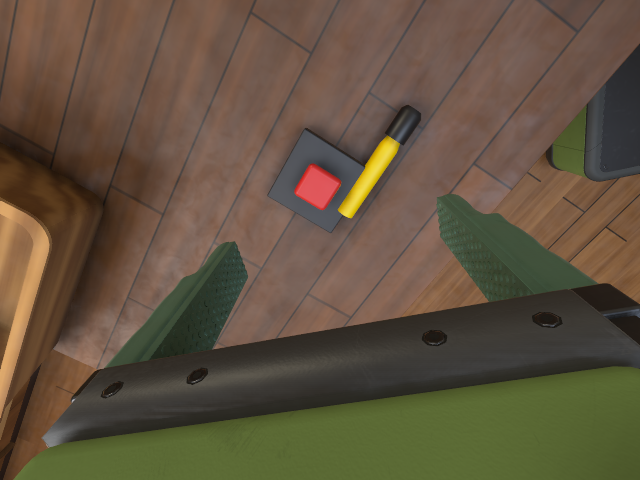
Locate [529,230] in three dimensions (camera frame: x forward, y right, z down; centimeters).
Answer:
(130.1, 81.5, -3.7)

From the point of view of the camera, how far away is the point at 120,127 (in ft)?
1.425

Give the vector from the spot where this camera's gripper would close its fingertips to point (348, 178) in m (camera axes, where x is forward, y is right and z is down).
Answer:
(0.238, 0.027, -0.078)

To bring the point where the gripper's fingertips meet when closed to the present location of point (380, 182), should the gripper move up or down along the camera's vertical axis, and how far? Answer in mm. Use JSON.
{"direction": "up", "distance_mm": 76}

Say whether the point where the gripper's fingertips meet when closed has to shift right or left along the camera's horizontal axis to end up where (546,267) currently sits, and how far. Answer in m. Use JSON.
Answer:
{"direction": "right", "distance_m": 0.055}

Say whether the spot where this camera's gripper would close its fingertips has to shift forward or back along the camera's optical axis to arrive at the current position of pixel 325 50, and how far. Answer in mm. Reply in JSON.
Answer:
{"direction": "forward", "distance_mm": 200}

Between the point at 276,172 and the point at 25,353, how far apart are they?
1.379 ft

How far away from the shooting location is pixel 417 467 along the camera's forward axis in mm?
44

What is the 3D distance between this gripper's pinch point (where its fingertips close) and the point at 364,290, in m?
0.336

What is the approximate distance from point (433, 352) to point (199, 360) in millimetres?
52

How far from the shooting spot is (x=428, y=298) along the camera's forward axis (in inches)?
56.96

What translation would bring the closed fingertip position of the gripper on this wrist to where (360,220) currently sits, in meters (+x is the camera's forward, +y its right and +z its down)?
(0.278, 0.047, -0.027)

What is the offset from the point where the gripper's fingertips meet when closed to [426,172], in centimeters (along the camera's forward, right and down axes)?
(24.7, 12.9, -8.7)

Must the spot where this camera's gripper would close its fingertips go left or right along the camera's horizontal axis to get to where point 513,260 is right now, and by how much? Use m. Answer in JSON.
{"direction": "right", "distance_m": 0.051}

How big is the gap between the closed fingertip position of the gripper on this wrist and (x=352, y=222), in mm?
283

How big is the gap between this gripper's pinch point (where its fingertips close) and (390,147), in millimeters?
252

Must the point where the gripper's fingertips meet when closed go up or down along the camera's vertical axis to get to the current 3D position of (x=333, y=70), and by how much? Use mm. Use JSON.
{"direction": "up", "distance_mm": 199}

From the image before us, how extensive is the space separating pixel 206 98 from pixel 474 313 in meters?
0.430

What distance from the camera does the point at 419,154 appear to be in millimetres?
425

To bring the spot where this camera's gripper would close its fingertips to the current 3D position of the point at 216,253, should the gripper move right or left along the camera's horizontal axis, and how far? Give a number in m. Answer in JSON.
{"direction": "left", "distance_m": 0.063}
